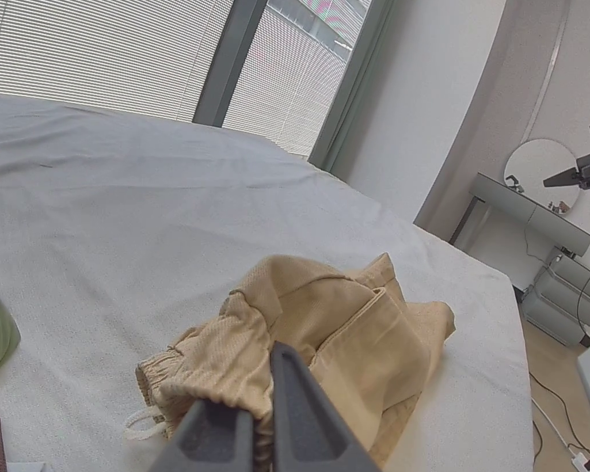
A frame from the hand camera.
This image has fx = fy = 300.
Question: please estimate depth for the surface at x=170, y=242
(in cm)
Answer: 41.1 cm

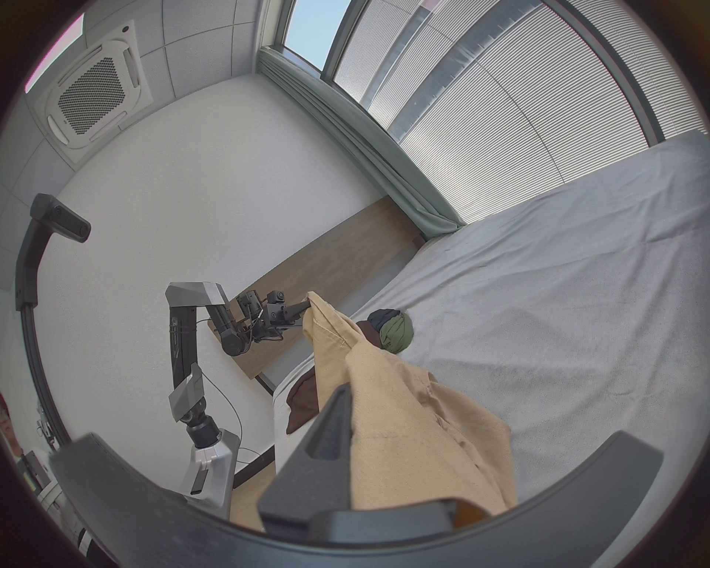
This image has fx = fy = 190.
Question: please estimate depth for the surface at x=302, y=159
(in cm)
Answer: 124.4 cm

